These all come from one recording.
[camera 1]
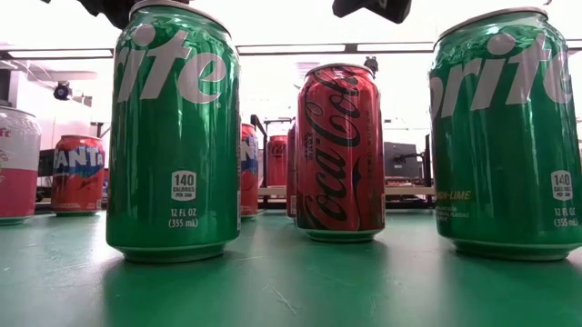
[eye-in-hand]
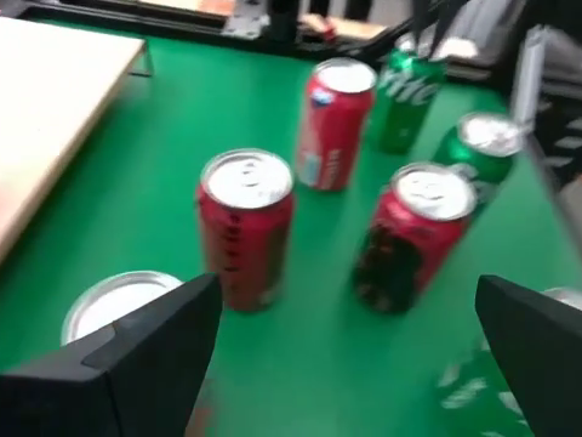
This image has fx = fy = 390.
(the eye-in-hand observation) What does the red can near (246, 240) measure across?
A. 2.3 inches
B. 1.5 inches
A
